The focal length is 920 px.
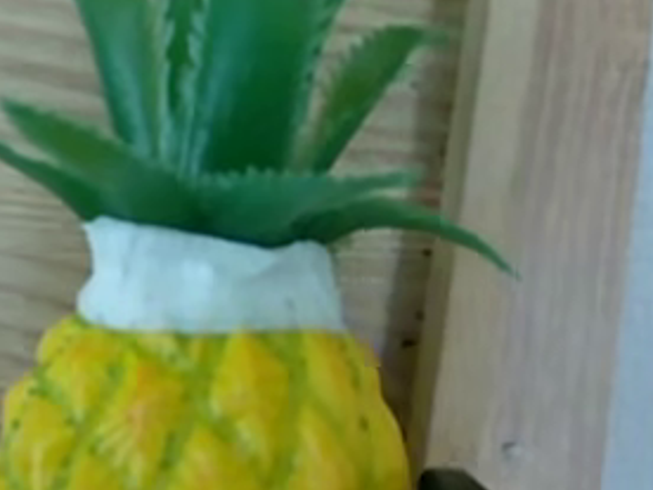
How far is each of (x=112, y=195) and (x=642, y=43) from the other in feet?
0.361

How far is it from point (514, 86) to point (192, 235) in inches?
2.55

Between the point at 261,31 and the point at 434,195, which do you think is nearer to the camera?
the point at 261,31

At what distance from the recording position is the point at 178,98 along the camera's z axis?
0.318ft

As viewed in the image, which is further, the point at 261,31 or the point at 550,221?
the point at 550,221

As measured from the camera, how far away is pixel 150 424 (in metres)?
0.095

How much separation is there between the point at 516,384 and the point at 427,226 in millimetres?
59

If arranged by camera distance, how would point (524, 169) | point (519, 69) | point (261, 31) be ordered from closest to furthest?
point (261, 31)
point (519, 69)
point (524, 169)

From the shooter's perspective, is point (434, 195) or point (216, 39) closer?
point (216, 39)

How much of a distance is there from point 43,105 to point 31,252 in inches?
0.95

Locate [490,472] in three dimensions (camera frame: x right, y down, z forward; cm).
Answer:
(2.9, 4.0, 16.2)

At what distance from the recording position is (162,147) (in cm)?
9.8

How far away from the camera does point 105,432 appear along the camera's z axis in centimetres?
9.5

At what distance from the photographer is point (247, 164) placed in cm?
10.0

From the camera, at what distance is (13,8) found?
14.9 centimetres

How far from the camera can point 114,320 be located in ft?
0.335

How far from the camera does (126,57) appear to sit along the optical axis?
0.098 metres

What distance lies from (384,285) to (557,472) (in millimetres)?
47

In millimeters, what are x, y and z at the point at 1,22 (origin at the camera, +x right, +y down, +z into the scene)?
(-53, -37, 149)

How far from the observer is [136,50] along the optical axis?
9.7 cm

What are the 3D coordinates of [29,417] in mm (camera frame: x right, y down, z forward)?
(-33, 19, 100)

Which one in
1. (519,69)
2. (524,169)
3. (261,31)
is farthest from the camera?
(524,169)
